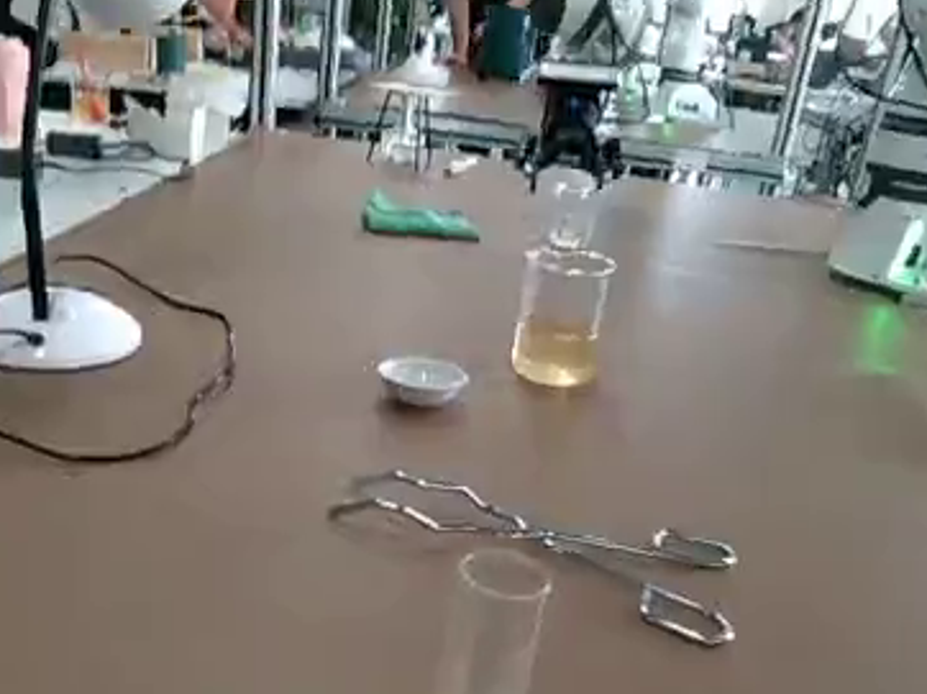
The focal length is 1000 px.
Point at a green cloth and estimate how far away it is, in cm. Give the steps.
Location: (382, 218)
Opposite edges: (364, 208), (475, 240)
Size in the image = √((475 − 364)² + (240 − 208)²) = 116 px
Real size ≈ 15.8 cm
Distance from the camera = focal length × real size ÷ size in the image = 1000 × 15.8 ÷ 116 = 136.2 cm
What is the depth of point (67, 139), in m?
1.54
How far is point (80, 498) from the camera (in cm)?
56.6
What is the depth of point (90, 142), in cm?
155.1
